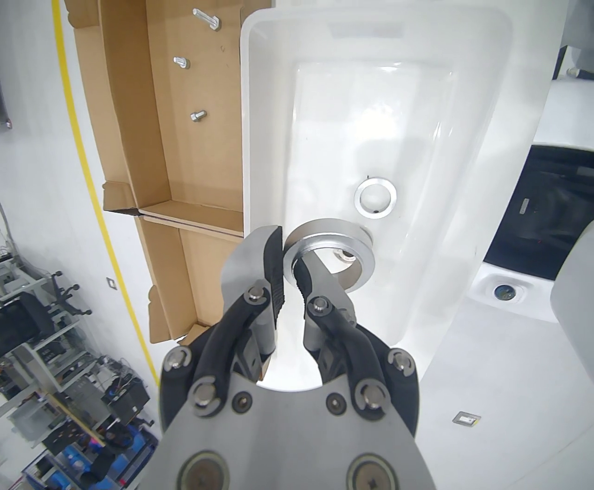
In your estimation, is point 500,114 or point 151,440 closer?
point 500,114

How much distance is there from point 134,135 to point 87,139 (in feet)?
5.571

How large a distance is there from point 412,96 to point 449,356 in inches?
48.87

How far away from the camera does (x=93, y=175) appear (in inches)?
61.44

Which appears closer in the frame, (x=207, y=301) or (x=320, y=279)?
(x=320, y=279)

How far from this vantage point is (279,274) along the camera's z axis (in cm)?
11.5

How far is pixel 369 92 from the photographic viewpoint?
0.779ft

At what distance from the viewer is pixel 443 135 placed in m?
0.229

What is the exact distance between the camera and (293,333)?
1.407 feet

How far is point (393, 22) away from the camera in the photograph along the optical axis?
6.07 inches

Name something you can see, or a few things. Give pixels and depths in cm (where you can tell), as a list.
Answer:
- smaller metal ring [376, 199]
- large metal ring [358, 240]
- white tray [251, 140]: 21.7 cm

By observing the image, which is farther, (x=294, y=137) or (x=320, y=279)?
(x=294, y=137)

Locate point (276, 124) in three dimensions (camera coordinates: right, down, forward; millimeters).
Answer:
(-16, -154, 273)

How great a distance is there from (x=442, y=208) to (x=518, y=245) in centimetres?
54.0

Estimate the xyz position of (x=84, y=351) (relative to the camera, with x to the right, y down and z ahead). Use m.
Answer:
(-3.208, 1.609, 3.257)

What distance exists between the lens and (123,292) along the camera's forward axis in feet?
6.845

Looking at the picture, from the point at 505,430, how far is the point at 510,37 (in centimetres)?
193.8

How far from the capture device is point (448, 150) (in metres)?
0.233
